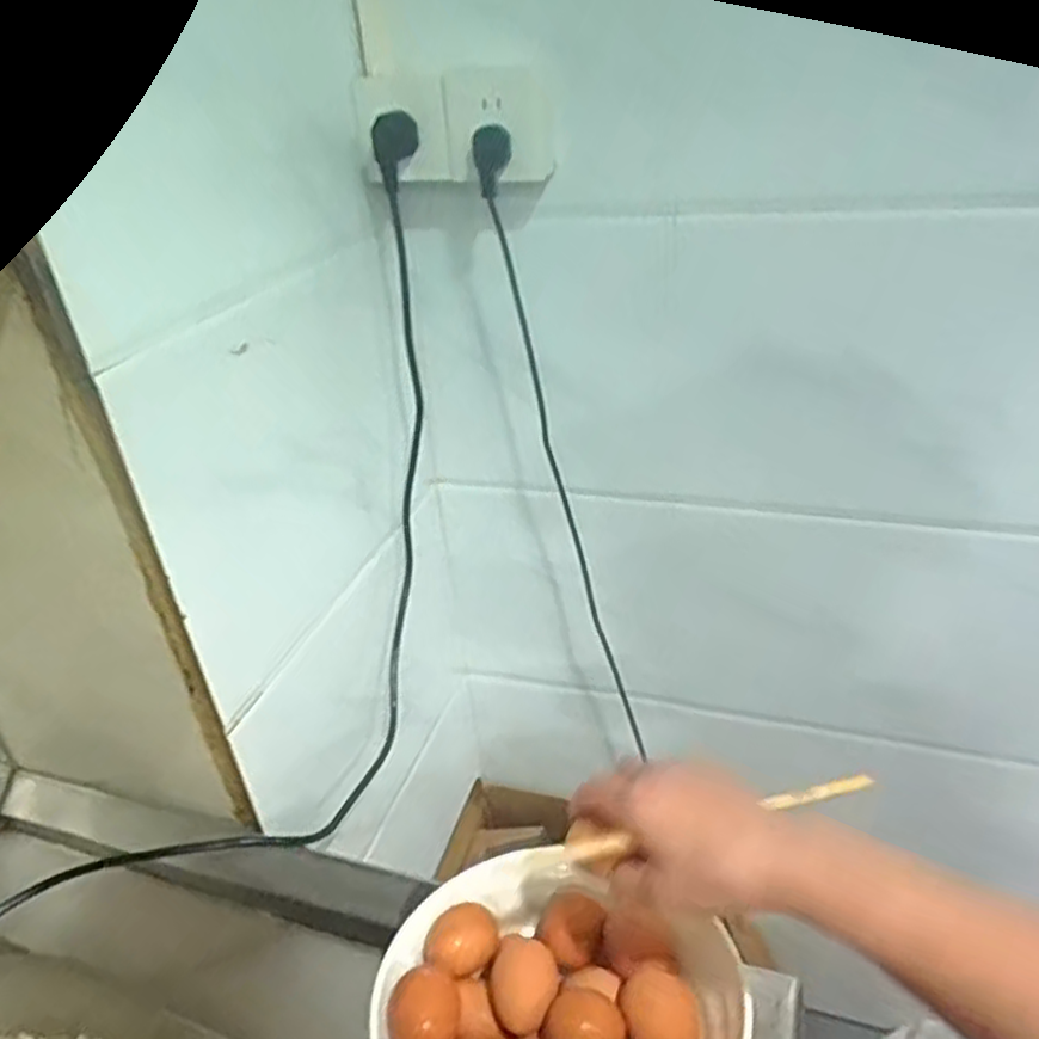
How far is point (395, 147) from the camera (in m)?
0.69
